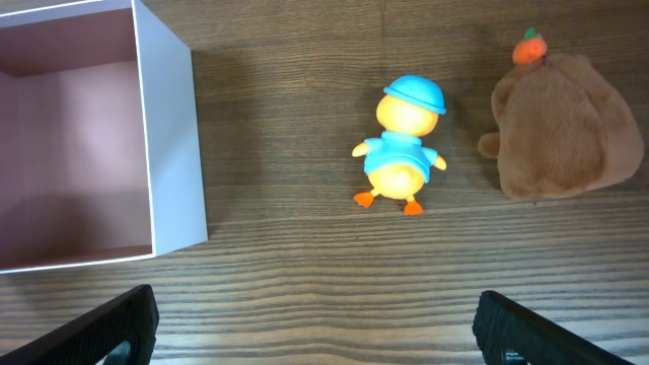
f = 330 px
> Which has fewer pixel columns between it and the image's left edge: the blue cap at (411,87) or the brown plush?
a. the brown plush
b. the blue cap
b
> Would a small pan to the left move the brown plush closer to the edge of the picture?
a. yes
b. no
a
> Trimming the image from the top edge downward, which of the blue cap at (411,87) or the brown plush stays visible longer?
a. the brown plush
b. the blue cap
a
